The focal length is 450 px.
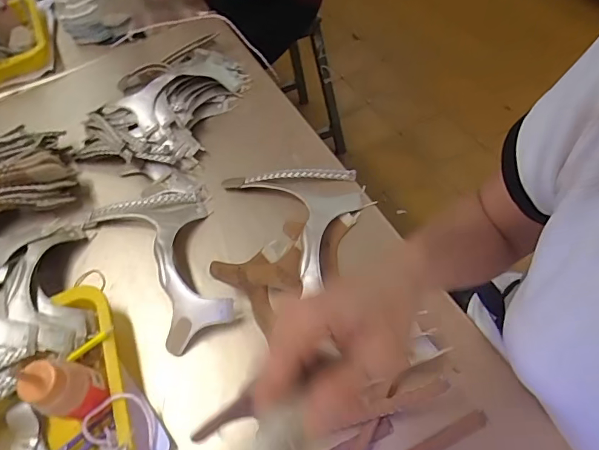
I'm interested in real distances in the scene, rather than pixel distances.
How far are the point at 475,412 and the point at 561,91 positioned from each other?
310mm

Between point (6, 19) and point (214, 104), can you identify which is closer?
point (214, 104)

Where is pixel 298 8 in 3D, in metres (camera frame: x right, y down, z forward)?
(-0.004, -0.564, 1.169)

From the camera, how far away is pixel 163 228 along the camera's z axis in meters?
0.563

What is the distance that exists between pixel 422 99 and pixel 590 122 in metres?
1.514

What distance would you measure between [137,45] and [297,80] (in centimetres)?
90.3

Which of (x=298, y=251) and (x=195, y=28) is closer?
(x=298, y=251)

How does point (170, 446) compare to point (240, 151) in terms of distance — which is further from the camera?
point (240, 151)

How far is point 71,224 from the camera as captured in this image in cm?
60.6

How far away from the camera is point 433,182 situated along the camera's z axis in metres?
1.494

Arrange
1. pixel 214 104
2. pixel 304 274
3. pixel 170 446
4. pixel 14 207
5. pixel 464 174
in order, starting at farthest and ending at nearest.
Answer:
1. pixel 464 174
2. pixel 214 104
3. pixel 14 207
4. pixel 304 274
5. pixel 170 446

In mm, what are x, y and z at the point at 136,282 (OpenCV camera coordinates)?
(-204, 72, 552)

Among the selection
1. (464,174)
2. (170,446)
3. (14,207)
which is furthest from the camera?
(464,174)

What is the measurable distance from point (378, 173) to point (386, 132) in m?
0.150

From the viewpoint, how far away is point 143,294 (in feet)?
1.783

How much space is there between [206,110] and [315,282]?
14.20 inches

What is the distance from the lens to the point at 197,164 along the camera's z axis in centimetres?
64.9

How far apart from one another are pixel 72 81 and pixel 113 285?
0.487 meters

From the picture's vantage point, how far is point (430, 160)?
5.582 ft

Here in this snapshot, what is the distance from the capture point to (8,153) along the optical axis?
1.972ft

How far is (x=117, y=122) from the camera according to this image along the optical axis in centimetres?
68.1

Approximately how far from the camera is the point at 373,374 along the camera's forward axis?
218 millimetres

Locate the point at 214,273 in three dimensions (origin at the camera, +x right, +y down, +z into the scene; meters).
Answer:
(-0.098, 0.055, 0.507)
